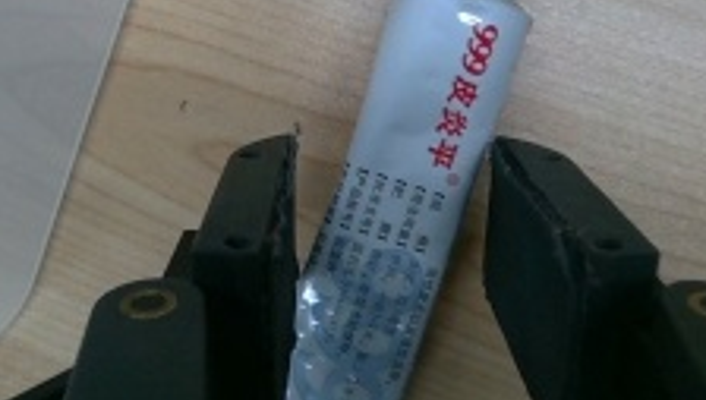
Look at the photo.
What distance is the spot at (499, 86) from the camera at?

Roughly 8.5 cm from the viewpoint.

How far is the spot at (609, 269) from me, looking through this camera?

Roughly 7.0 cm from the viewpoint.

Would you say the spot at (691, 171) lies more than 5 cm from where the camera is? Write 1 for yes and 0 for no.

1

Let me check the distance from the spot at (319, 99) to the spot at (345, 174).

It comes to 3.6 cm.

